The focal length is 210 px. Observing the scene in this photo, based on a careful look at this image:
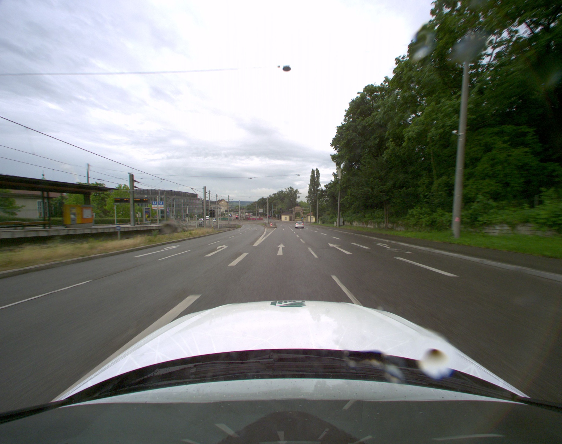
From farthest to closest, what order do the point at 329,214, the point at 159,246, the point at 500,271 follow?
the point at 329,214 > the point at 159,246 > the point at 500,271

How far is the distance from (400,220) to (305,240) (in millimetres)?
12384

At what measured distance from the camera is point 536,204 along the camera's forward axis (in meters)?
10.9

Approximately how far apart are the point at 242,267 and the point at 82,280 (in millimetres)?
4205

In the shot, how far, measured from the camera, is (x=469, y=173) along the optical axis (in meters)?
16.2

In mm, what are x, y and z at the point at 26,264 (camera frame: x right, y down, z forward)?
(-8906, 1477, 7260)

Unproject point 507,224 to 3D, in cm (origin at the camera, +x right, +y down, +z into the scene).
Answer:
(1203, 22, 1136)

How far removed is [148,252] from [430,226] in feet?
66.2

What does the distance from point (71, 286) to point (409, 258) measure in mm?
10246

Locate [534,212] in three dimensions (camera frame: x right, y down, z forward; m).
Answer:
(11.69, -0.37, 9.86)

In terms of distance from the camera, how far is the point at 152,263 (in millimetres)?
7759

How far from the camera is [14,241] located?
12.1 meters

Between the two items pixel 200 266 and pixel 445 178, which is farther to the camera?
pixel 445 178

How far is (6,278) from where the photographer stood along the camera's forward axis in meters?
5.95

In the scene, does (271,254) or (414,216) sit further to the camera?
(414,216)

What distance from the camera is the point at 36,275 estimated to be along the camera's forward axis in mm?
6335

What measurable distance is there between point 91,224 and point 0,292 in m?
17.9

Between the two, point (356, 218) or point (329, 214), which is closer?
point (356, 218)

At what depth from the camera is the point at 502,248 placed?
9.14 meters

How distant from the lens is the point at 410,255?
28.6 feet

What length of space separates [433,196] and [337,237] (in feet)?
28.5

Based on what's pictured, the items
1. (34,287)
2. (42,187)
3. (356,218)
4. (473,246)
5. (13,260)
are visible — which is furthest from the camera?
(356,218)

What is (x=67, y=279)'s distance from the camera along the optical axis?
19.1 ft
